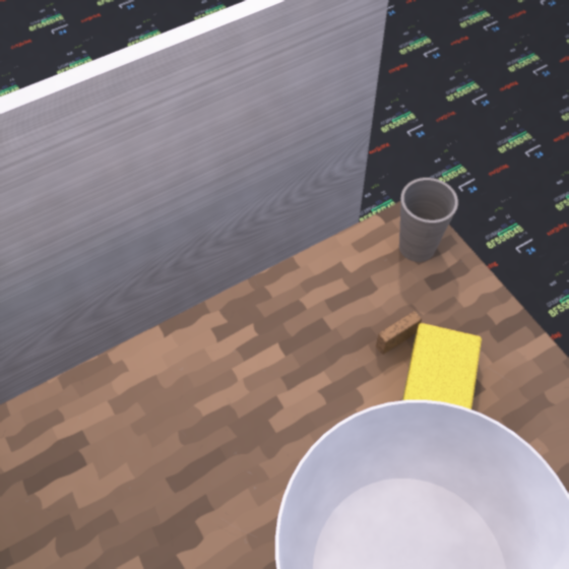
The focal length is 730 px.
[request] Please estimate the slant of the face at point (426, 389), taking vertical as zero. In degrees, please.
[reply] 90 degrees
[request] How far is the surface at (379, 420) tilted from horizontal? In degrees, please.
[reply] 85 degrees
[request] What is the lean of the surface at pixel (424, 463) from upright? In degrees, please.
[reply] 24 degrees
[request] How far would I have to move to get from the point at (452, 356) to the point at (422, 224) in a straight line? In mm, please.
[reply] 153 mm
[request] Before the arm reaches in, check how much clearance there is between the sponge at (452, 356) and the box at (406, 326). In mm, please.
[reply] 4 mm
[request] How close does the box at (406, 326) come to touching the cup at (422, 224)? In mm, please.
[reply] 86 mm
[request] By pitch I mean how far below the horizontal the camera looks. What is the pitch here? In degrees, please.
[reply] 58 degrees
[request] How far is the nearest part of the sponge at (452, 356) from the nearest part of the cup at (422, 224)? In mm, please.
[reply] 103 mm
